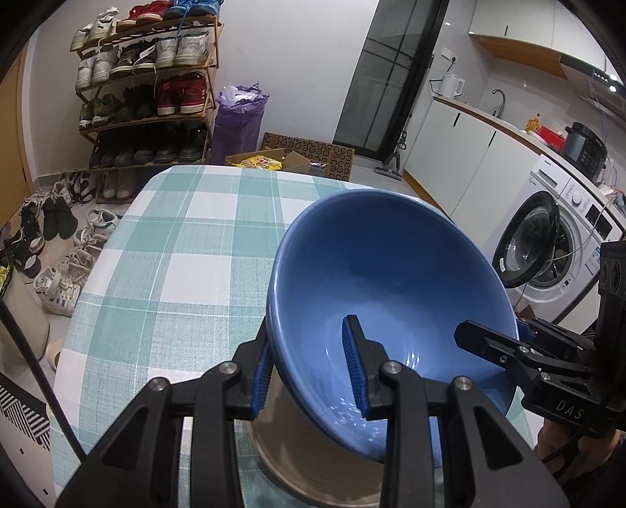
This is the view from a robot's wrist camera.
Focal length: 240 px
Estimate depth: the spot at (234, 150). (in inches) Roughly is fine. Leave out the unit. 33
How much deeper does the spot at (278, 141) sit in the image than the spot at (401, 275), in inches? Roughly is fine. Leave out the unit. 35
Which of the spot at (190, 86) or the spot at (256, 140) is the shorter distance from the camera? spot at (190, 86)
What's the camera's distance to the spot at (157, 245), in inches? Roughly is fine. Leave out the unit. 10
Is the gap between the camera and the spot at (133, 331) smaller than 11 inches? (yes/no) Yes.
Could you tell me how far apart the spot at (401, 275) and the spot at (190, 86) really are, in inches? Roughly is fine. Leave out the unit. 39
Estimate how far the spot at (256, 140) lies from the spot at (234, 150) in the physical scene. (in inches) Roughly is fine. Leave out the unit. 9
